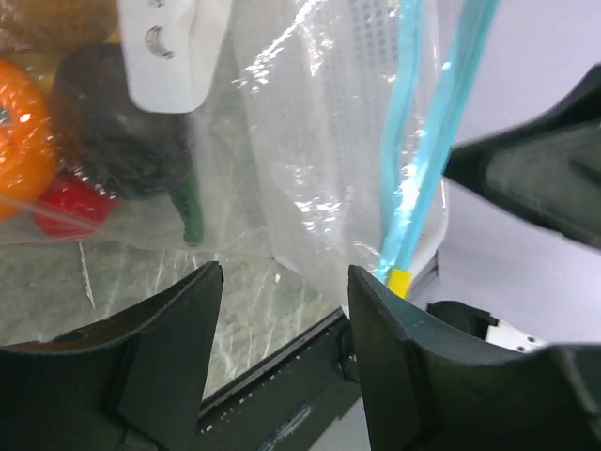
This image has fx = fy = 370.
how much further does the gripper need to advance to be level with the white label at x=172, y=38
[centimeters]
4.1
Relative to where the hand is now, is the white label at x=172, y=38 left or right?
left
